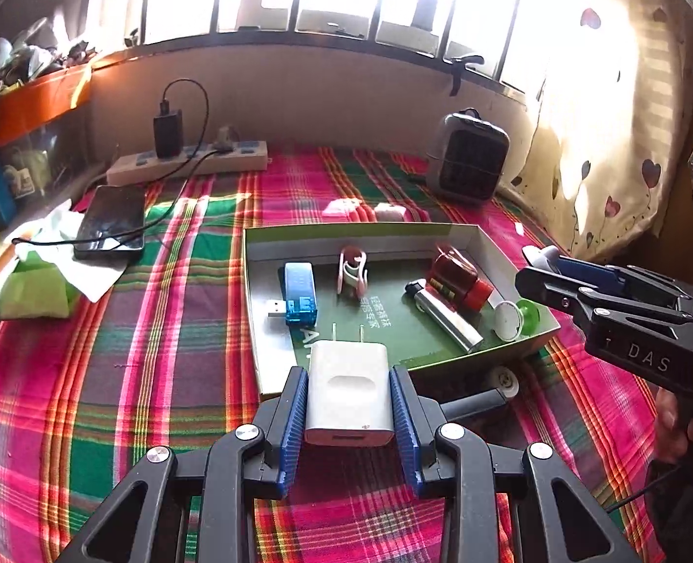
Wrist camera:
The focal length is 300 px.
what depth is the red battery @ column 459, row 277 at
Tell me briefly.
Answer:
I'd estimate 24.1 centimetres.
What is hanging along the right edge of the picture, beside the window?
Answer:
A curtain with a heart pattern
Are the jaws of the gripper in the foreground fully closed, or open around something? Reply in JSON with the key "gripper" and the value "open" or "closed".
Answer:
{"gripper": "open"}
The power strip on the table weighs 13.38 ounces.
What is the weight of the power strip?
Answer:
13.38 ounces
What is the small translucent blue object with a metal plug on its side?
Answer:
A USB device
